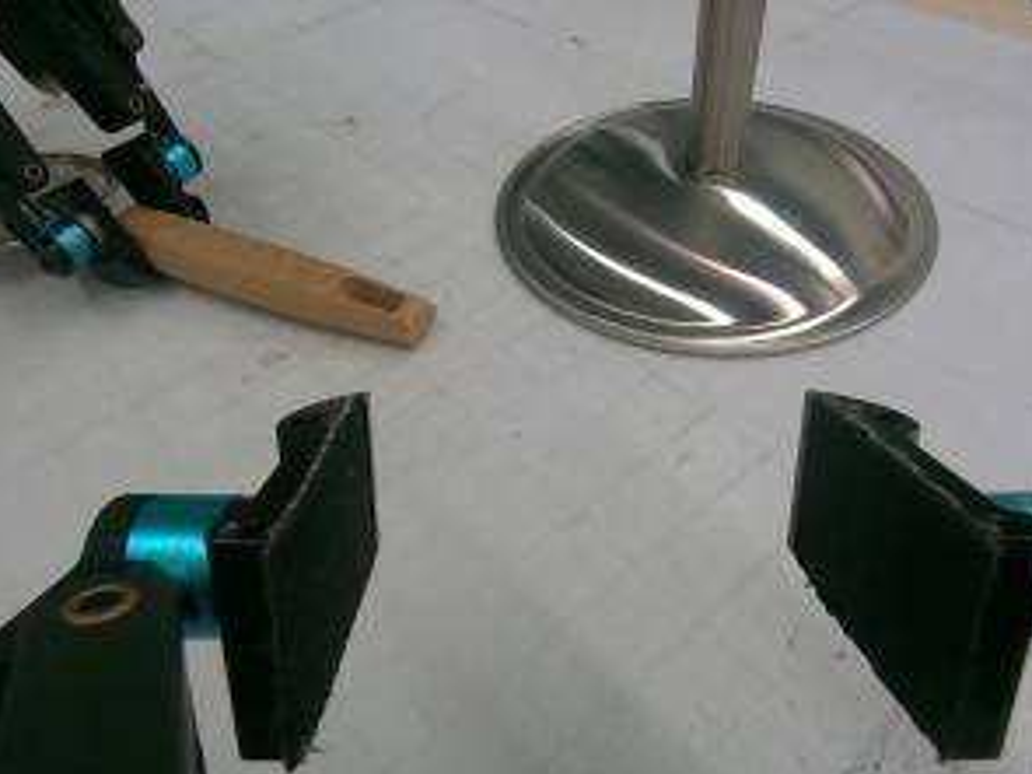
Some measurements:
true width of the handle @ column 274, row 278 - 20 mm
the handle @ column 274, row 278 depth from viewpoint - 235 mm
